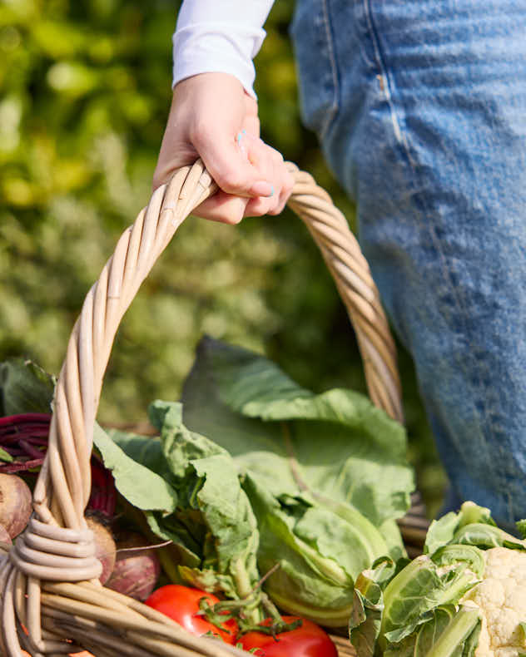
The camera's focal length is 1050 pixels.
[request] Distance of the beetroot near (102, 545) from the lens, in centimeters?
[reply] About 84.7 cm from the camera.
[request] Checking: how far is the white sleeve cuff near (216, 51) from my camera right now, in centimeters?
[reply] About 84.2 cm from the camera.
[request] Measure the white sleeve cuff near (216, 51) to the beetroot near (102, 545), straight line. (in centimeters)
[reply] Around 40.9 cm, point to point.
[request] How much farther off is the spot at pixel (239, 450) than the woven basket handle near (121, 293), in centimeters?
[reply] 28.6 cm farther.
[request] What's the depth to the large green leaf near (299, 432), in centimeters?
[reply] Depth: 106.4 cm.
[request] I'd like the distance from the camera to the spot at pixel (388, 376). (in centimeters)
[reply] Maybe 104.5 cm.
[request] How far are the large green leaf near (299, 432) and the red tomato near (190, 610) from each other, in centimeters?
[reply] It's about 25.4 cm.
